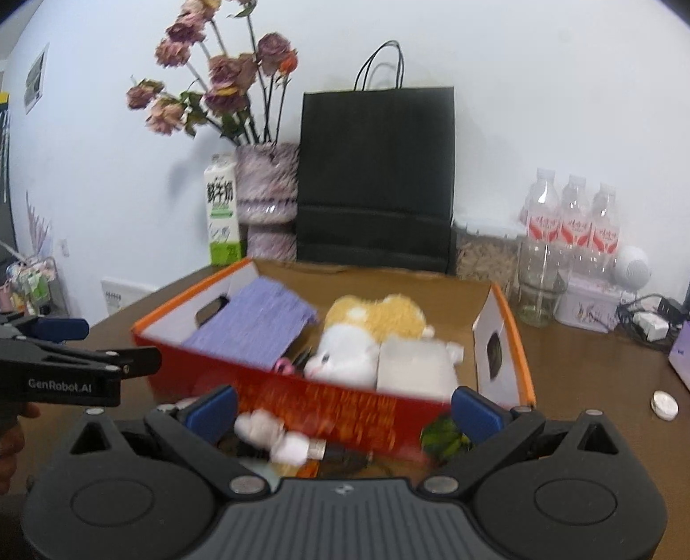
The spot at (220, 53) vs the spot at (537, 232), which is nearer the lens? the spot at (537, 232)
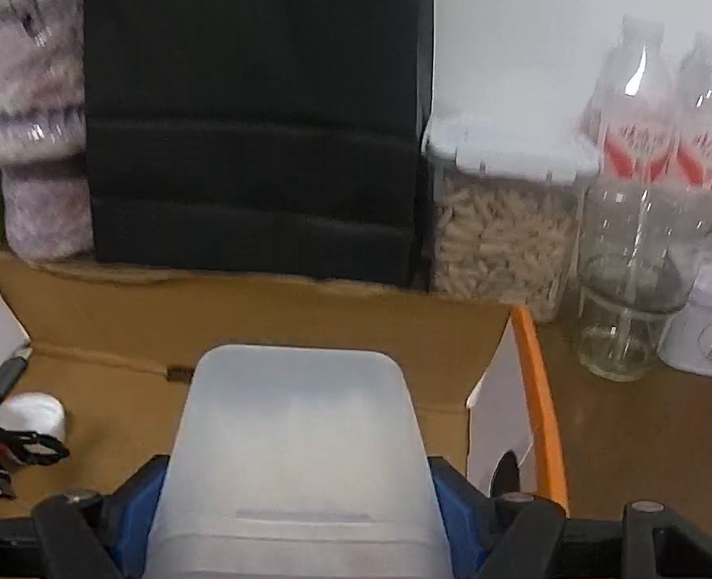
The spot at (66, 435) vs the frosted white plastic box at (299, 454), which is nearer the lens? the frosted white plastic box at (299, 454)
